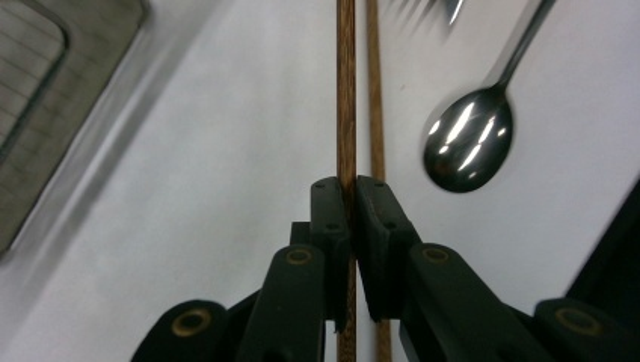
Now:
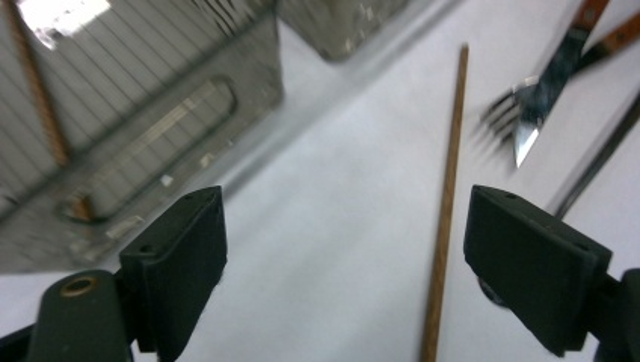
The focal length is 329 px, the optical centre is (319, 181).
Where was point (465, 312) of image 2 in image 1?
[415, 208]
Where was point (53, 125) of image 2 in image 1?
out of view
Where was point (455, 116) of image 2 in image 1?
out of view
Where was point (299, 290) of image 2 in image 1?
[229, 228]
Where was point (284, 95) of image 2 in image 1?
[151, 8]
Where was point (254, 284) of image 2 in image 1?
[179, 234]
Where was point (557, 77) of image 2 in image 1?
out of view
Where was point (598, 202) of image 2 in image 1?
[556, 44]
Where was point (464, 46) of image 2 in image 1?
out of view
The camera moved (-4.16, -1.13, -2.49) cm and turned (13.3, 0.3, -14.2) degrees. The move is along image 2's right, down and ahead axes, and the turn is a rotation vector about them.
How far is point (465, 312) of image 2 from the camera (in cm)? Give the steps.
In image 1: (415, 208)
Lens distortion: small
Without the rotation = (415, 208) rotated by (-13.3, -0.3, 14.2) degrees = (399, 311)
Shift in x = 399 - 465 = -66 px
Pixels from centre = 399 - 319 = 80 px
Depth = (focal length · move right - pixels from centre · move ahead) / shift = (329 · (-4.16) - 80 · (-2.49)) / (-66) = (-1368.64 - (-199.2)) / (-66) = -1169.44 / (-66) = 17.7 cm
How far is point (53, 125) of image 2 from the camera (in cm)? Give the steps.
In image 1: out of view, so can't triangulate
Depth ≈ 18.4 cm
